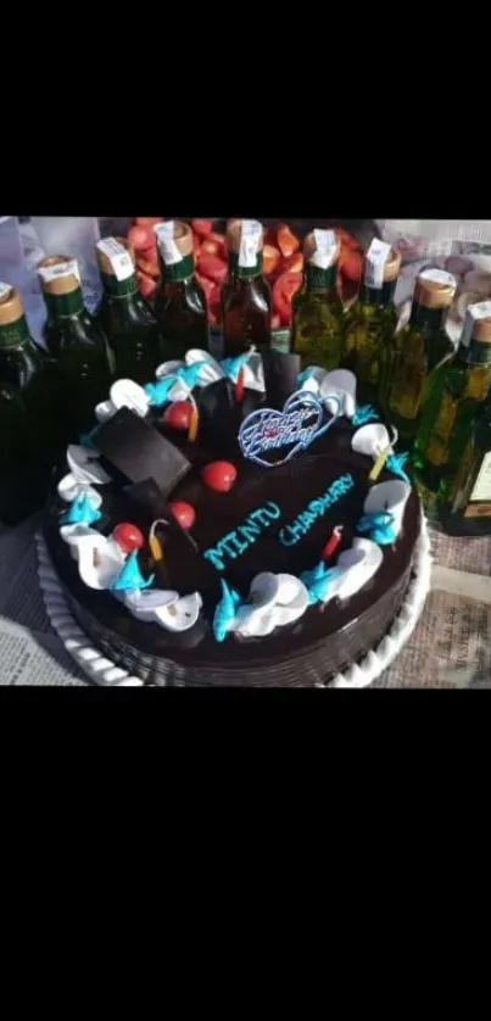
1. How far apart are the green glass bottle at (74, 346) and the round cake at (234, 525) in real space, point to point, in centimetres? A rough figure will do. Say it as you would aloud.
Seventeen centimetres
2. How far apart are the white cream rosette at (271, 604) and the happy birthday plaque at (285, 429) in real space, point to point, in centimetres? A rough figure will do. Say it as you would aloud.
Thirteen centimetres
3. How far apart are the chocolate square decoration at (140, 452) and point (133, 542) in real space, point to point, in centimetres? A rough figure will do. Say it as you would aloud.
Six centimetres
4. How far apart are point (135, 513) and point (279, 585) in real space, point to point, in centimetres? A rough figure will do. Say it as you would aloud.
Eleven centimetres
